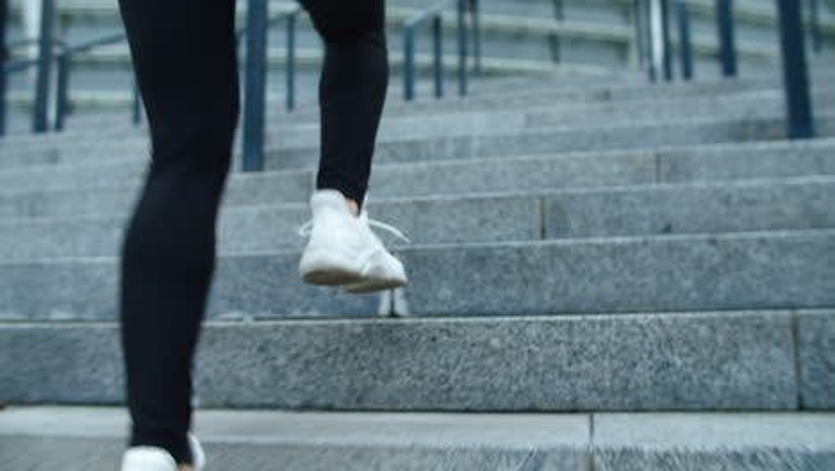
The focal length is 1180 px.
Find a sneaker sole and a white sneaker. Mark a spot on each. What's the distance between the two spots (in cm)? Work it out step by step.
Sneaker sole: at (329, 268), depth ≈ 170.2 cm
White sneaker: at (347, 248), depth ≈ 170.8 cm
Gap in the image plane ≈ 3.8 cm
Depth gap = 170.8 − 170.2 = 0.6 cm
Straight-line distance = √(gap in the image plane² + depth gap²) = √(3.8² + 0.6²) = 3.8 cm
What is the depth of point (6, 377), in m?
2.025
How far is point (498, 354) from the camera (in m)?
1.914
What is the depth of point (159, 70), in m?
1.554
